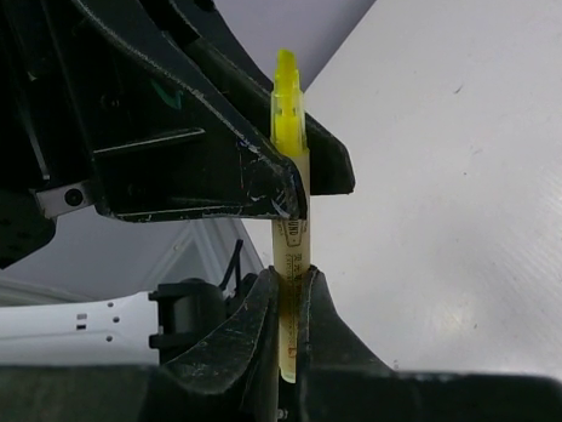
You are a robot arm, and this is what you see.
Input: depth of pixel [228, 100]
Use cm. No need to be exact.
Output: ~14cm
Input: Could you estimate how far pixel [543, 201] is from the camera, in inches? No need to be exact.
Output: ~15in
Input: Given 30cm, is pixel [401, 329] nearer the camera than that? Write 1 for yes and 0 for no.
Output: 0
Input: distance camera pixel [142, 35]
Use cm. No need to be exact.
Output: ~14cm
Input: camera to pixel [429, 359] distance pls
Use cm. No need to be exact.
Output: ~41cm
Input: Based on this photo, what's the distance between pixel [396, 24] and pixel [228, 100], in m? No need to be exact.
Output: ~0.51m
